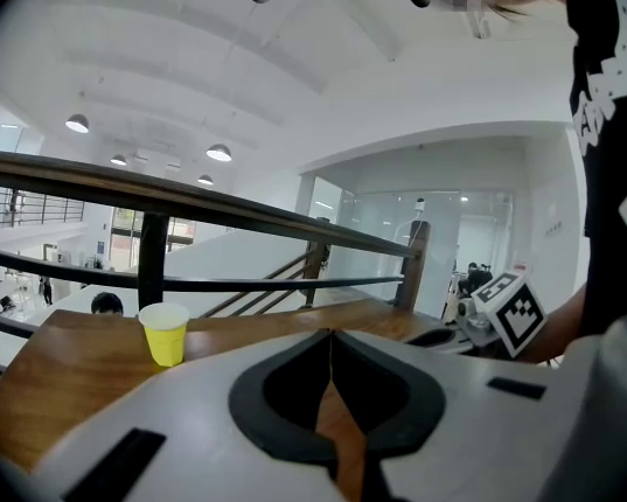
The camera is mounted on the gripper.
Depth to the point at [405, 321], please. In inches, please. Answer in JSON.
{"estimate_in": 20.9}
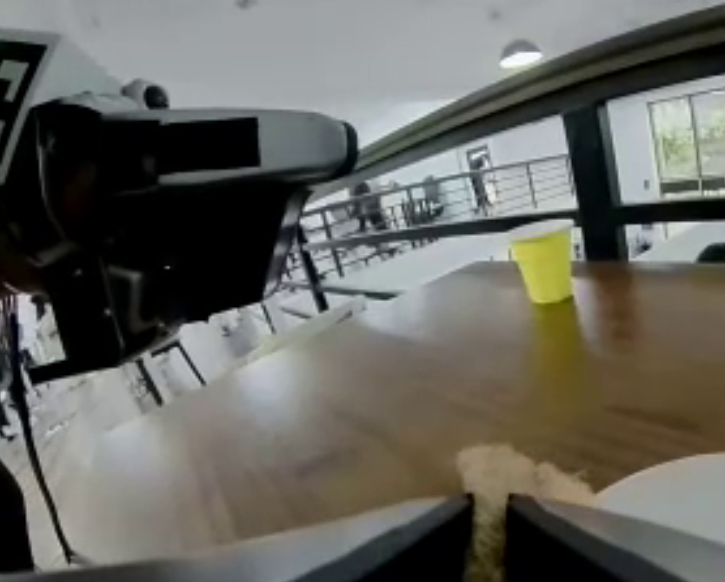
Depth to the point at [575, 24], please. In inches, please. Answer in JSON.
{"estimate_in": 158.5}
